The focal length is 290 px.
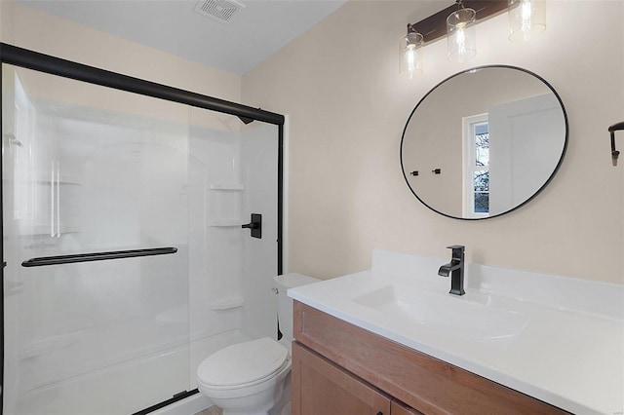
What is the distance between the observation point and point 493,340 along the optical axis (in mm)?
888

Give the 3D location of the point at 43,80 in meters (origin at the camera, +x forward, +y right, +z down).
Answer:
(1.84, -1.70, -0.81)

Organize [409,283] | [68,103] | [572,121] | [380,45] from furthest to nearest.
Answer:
[68,103]
[380,45]
[409,283]
[572,121]

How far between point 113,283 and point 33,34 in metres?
1.67

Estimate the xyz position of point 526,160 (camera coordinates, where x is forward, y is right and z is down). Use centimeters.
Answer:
(104, 77, -17)

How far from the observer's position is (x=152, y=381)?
1.85 metres

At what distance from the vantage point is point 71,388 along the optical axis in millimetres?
1756

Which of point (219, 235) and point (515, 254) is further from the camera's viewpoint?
point (219, 235)

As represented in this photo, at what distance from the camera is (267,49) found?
87.6 inches

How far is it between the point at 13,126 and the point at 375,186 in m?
2.01

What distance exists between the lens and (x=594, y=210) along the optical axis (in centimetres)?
90

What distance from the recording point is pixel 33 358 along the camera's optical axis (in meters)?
1.71

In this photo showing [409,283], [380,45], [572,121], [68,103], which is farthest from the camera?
[68,103]

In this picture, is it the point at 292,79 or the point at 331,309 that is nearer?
the point at 331,309

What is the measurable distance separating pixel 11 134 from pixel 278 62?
5.51 feet

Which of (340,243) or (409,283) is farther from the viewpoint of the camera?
(340,243)

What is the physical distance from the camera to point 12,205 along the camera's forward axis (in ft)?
5.26

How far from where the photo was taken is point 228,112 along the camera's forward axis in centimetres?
190

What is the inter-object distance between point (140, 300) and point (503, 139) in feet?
7.87

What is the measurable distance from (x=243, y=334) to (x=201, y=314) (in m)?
0.39

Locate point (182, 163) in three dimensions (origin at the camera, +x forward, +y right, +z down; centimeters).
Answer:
(225, -100, -34)

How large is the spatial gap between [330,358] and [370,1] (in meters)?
1.71

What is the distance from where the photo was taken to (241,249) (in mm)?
2467
